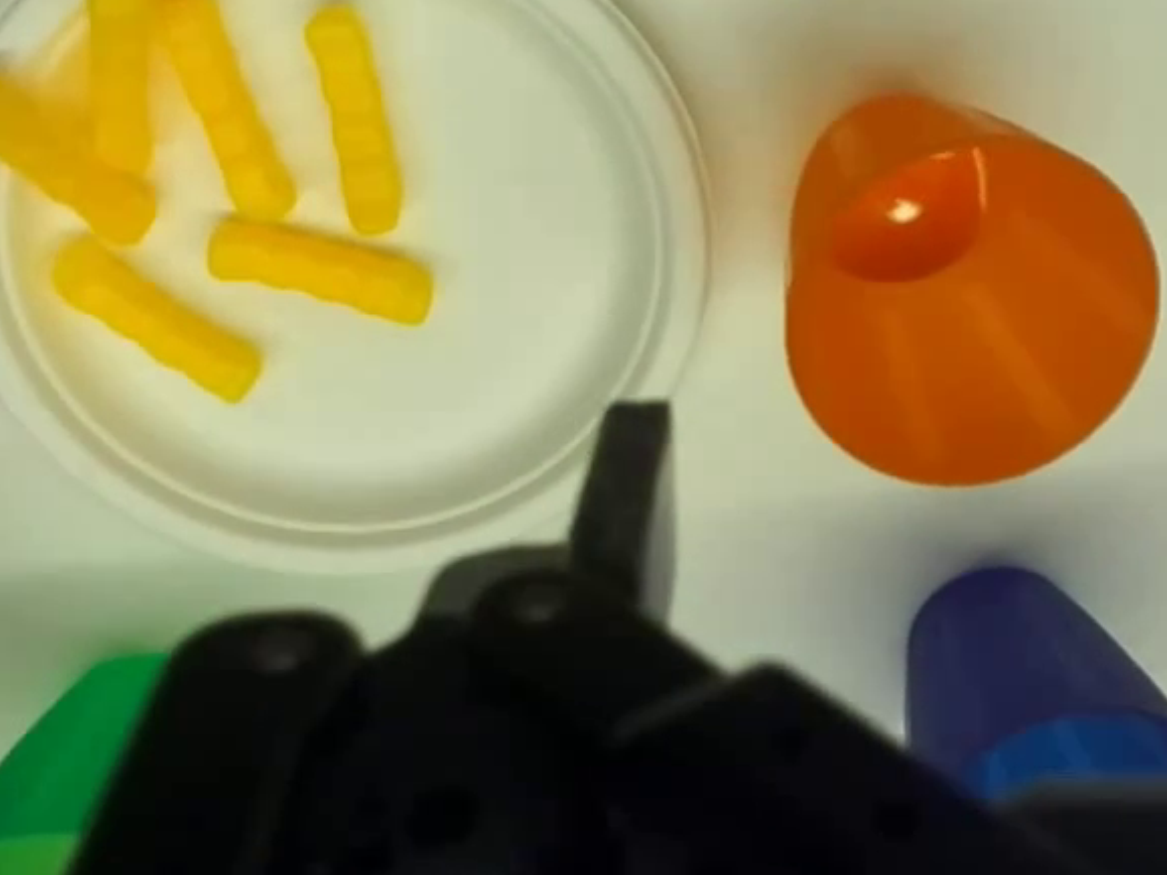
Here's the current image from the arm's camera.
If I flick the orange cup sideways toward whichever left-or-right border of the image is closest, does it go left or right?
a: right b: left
a: right

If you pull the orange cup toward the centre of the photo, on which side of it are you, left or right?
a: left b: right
a: left

